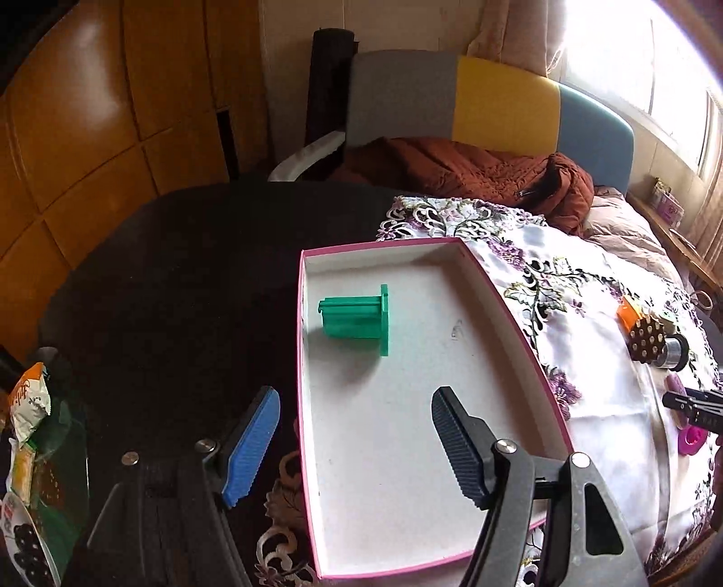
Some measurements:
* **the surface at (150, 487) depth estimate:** 5.3cm
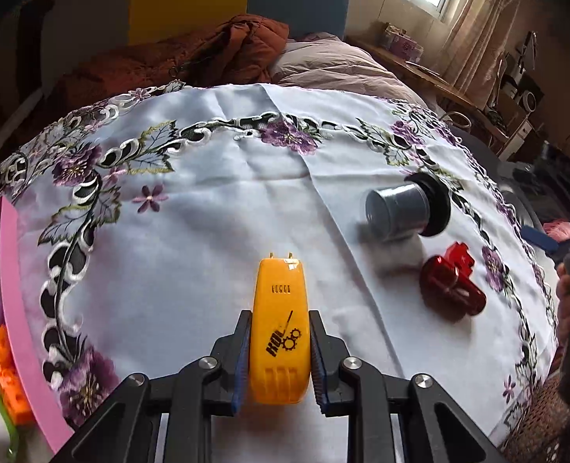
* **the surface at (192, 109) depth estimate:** 24.3cm
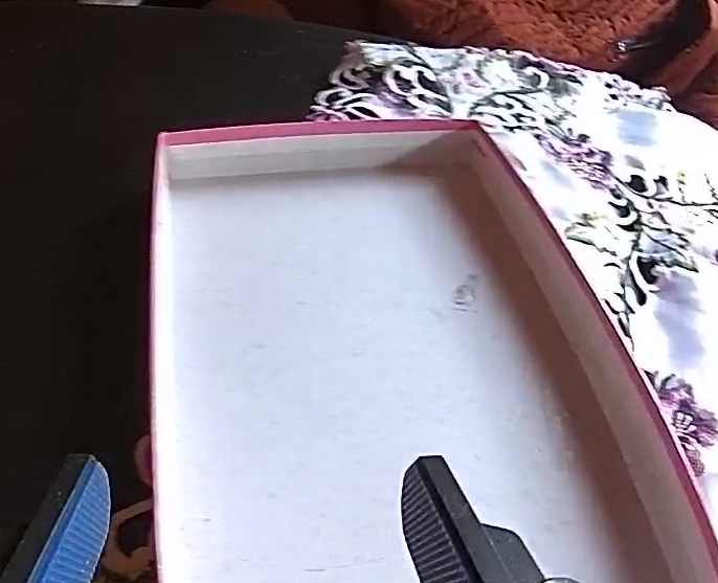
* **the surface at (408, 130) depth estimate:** 36.7cm
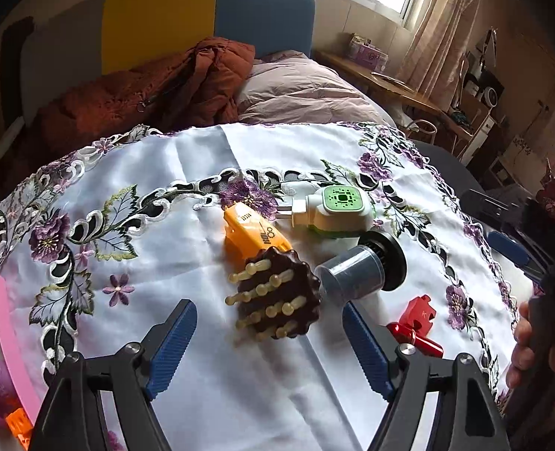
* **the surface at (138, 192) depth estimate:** 20.5cm
